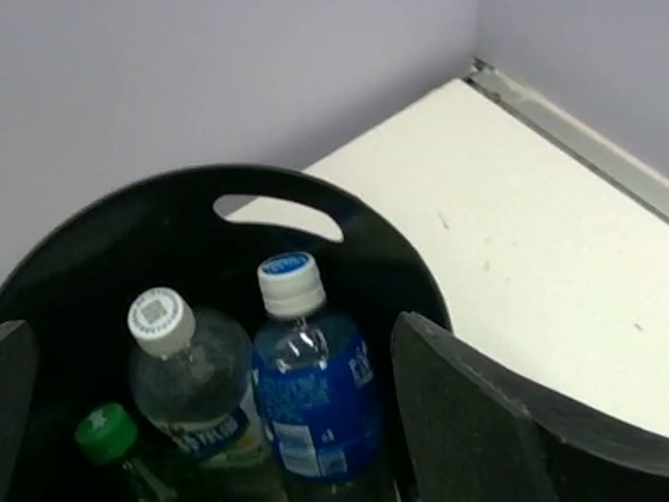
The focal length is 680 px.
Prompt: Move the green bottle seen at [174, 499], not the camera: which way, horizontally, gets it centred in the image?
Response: right

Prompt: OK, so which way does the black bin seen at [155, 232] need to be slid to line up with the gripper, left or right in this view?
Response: right

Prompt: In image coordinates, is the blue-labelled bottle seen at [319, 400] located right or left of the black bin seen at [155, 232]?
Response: right

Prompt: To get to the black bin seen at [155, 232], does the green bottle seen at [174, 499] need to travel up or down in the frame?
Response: up

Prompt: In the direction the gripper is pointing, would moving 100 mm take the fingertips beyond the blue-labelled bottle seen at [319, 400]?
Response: yes

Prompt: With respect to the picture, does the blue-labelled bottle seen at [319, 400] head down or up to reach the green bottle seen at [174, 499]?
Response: down

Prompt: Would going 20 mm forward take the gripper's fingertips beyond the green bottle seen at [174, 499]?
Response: no

